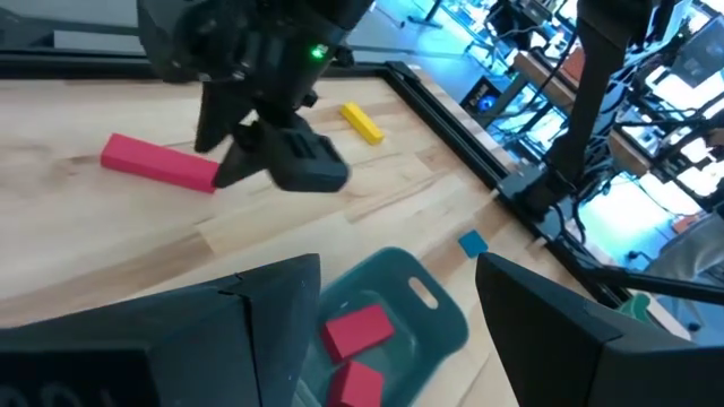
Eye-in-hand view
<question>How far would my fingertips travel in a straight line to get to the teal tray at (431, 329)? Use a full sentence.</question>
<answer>Measured at the fingertips, my distance to the teal tray at (431, 329) is 9.6 in.</answer>
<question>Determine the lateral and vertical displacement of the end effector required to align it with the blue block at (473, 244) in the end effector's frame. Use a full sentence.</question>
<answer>The gripper should go 5.2 in to the right and 6.2 in down.</answer>
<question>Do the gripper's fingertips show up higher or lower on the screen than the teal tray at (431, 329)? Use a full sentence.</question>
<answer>The gripper's fingertips are higher in the picture.</answer>
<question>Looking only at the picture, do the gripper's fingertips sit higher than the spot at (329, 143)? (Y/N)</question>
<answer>N.</answer>
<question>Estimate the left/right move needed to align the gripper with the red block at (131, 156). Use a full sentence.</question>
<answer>Lining my fingers up with the red block at (131, 156) takes a sideways move of 8.2 in to the left.</answer>
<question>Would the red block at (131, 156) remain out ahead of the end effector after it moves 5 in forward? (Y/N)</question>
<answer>Y</answer>
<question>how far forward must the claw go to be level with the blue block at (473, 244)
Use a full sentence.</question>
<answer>Ignoring sideways offset, the blue block at (473, 244) is ahead of the fingertips along the tool axis by 13.6 in.</answer>
